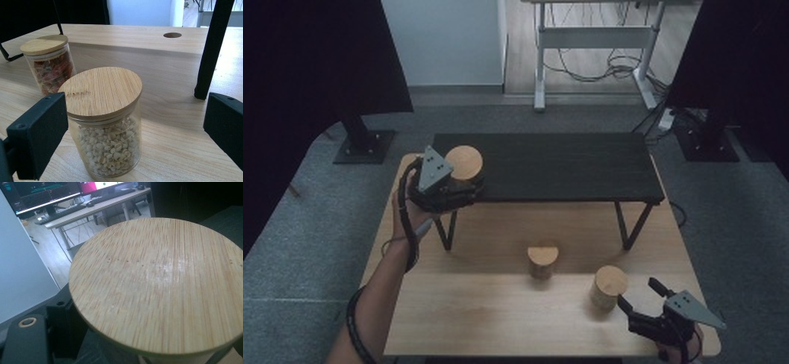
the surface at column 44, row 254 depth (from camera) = 3.13 meters
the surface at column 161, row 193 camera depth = 1.48 meters
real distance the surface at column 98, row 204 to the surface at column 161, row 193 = 0.55 meters
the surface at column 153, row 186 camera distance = 1.45 meters
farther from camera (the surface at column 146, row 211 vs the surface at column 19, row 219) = the surface at column 146, row 211
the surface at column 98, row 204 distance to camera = 1.59 meters
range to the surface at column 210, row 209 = 1.35 meters
